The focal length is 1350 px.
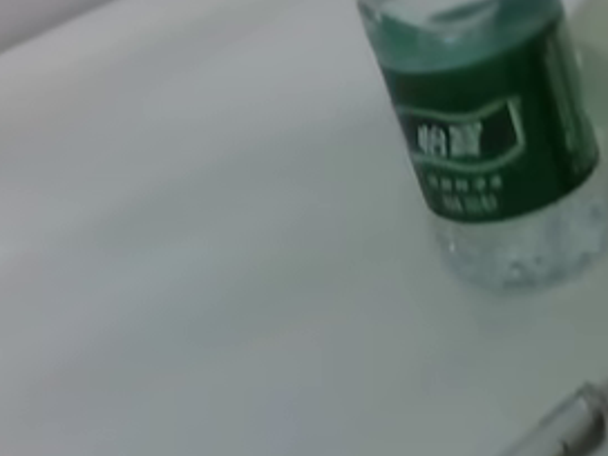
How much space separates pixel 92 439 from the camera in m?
0.448

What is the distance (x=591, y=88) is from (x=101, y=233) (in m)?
0.231

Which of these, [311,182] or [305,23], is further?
[305,23]

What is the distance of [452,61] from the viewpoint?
392 mm

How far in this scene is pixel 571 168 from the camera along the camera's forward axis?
1.359 feet

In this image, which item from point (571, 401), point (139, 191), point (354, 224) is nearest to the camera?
point (571, 401)

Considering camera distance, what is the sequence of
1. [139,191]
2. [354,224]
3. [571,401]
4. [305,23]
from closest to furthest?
1. [571,401]
2. [354,224]
3. [139,191]
4. [305,23]

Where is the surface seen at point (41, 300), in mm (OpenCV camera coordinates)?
(-100, 29, 541)

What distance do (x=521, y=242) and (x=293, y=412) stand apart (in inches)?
3.52

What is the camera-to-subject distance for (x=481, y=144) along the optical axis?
404mm

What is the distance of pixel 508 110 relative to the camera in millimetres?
398

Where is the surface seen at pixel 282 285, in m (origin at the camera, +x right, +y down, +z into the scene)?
(-0.008, 0.020, 0.490)

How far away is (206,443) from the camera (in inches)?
16.70

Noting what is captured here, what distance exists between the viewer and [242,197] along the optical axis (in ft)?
1.838

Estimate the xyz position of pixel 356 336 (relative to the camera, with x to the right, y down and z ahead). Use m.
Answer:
(0.017, 0.036, 0.447)

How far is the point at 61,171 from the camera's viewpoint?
2.107 ft

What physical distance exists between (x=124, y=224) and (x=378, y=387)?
0.192 metres

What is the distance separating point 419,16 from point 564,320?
0.338 feet

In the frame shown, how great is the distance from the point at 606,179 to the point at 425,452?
5.63 inches

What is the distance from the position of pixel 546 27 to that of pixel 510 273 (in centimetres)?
8.2

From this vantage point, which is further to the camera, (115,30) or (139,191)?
(115,30)

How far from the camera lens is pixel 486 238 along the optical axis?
1.393 ft

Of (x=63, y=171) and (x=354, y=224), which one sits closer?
(x=354, y=224)
